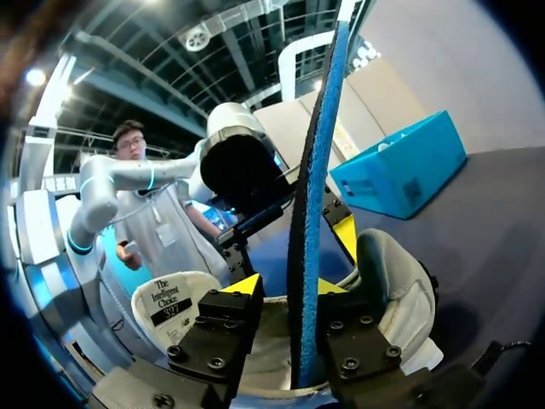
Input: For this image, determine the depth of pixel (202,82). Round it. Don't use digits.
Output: Twelve feet
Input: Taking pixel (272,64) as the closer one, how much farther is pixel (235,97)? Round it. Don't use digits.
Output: Two feet
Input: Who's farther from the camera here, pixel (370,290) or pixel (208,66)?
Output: Pixel (208,66)
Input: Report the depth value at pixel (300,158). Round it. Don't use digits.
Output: Six feet
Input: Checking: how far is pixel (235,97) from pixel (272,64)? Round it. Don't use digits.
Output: Five feet
